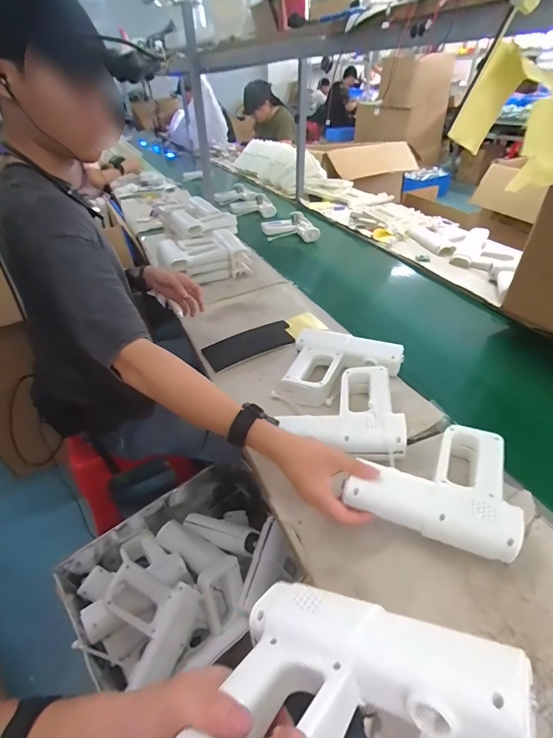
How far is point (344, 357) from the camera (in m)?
0.690
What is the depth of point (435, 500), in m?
0.492
